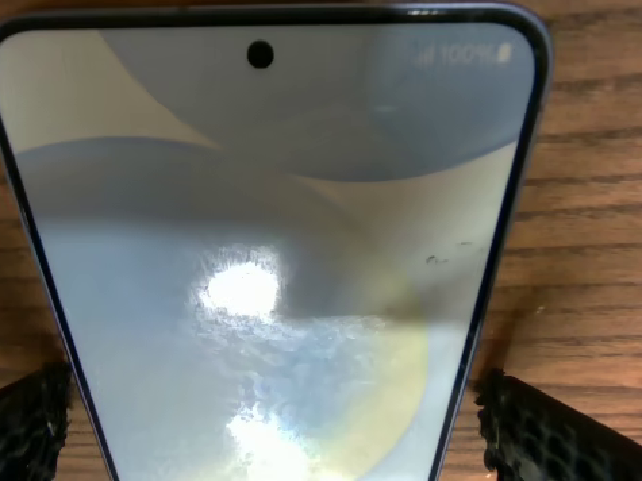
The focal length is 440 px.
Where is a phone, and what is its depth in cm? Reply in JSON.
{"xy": [266, 154], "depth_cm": 6.6}
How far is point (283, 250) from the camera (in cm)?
7.4
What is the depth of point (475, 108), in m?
0.06
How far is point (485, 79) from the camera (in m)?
0.06
